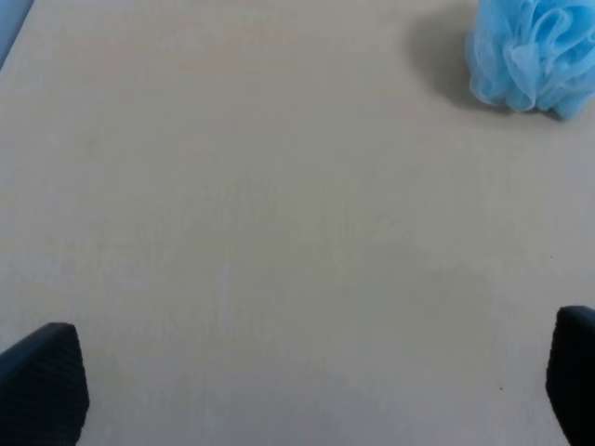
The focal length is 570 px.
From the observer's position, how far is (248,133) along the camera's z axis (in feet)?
1.540

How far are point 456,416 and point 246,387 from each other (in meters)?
0.132

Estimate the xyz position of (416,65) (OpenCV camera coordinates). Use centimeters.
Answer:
(10.6, -14.6, 52.4)

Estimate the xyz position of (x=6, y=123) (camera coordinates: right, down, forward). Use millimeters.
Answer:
(-236, -82, 460)

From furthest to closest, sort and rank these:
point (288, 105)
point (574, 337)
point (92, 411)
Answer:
point (288, 105) > point (92, 411) > point (574, 337)

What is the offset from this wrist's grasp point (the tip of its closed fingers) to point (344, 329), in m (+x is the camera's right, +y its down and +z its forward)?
(0.026, 0.043, 0.263)

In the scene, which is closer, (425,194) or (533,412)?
(533,412)

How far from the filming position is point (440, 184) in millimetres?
452

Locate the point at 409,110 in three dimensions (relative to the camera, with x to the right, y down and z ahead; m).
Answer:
(0.095, -0.099, 0.493)

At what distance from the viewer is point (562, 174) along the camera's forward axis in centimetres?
46.5

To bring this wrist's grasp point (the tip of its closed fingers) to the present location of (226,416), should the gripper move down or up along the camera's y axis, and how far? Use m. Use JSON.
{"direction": "down", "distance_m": 0.090}

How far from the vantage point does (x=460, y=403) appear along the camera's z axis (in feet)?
1.185

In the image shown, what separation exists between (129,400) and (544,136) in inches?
15.20

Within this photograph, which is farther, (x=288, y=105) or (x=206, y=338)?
(x=288, y=105)

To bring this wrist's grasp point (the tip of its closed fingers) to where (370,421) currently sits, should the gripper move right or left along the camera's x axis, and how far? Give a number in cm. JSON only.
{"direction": "right", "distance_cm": 4.0}

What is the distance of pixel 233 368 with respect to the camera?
364mm

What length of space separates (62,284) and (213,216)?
11.3 centimetres

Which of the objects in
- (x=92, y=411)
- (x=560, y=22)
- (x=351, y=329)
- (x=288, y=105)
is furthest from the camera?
(x=288, y=105)

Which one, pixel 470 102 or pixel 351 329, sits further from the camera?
pixel 470 102

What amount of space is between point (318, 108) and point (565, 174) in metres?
0.210

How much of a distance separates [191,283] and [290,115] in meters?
0.174

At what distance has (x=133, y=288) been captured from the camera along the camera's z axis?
390 millimetres

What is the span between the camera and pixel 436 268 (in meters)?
0.411

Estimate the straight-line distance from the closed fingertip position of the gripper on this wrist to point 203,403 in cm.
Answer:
25.4

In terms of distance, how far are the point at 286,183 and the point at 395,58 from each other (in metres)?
0.178

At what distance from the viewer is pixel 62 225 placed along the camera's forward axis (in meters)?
0.413

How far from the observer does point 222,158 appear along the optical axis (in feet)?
1.489
